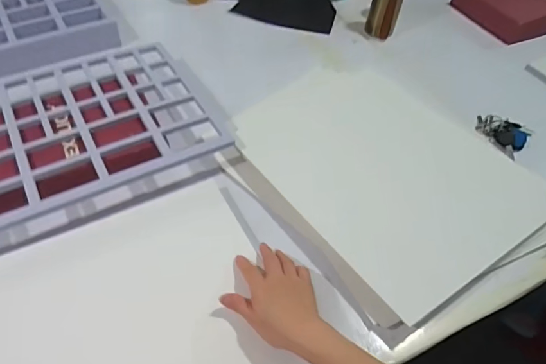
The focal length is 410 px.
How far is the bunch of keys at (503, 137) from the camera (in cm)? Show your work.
Edge pixels: (478, 115), (522, 150)
True size ≈ 10.6 cm
Size in pixels = sqrt((522 - 478)^2 + (150 - 115)^2) = 56 px
Distance from the camera = focal length * true size / size in pixels = 410 * 10.6 / 56 = 77.6 cm
